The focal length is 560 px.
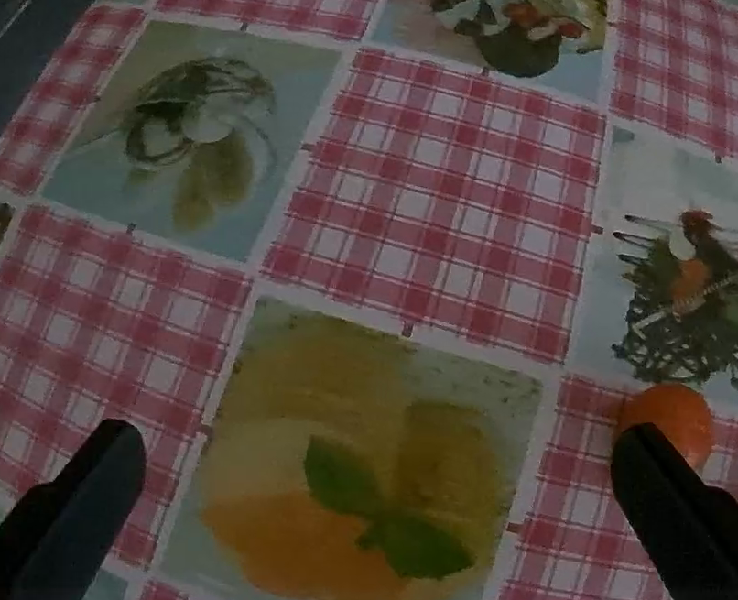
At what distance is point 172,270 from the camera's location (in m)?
0.224

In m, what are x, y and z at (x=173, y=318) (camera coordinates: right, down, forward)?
(-0.079, 0.008, 0.217)

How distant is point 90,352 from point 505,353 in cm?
16.8

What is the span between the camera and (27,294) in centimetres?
22.1

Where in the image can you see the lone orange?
(667, 420)

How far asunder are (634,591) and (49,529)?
20.2 centimetres

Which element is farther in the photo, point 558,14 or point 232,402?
point 558,14

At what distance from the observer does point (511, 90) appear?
0.811 feet

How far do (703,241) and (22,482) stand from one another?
1.035ft

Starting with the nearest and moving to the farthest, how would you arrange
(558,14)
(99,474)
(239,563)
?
1. (99,474)
2. (239,563)
3. (558,14)

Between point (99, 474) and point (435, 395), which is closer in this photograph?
point (99, 474)

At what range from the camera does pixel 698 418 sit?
172 millimetres

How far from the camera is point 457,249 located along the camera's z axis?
0.736 ft

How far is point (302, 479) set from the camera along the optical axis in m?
0.198

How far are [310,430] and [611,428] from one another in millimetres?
115

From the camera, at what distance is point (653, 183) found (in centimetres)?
23.1

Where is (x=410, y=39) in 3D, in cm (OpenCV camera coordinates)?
(2.1, -12.8, 25.6)

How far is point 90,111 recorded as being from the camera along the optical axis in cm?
25.0
